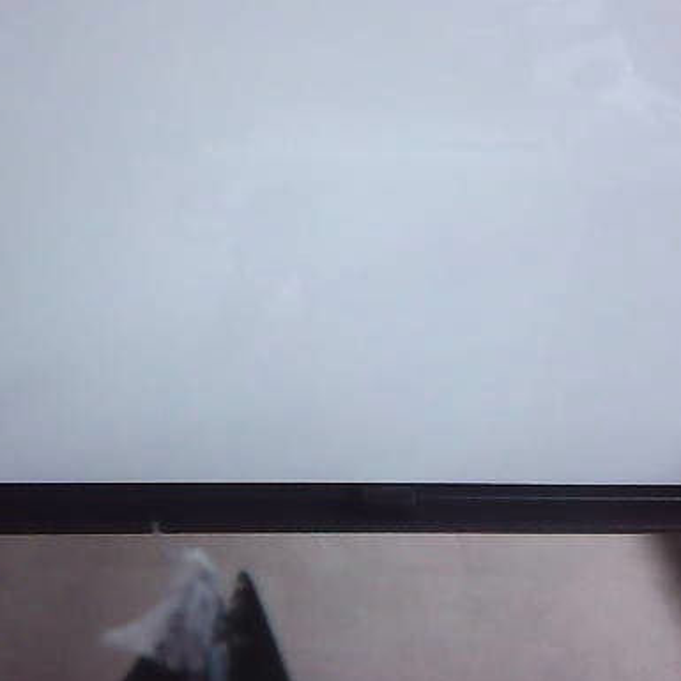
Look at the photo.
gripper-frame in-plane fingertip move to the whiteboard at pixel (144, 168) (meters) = 0.07 to the left / 0.07 down
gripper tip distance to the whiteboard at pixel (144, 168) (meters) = 0.33
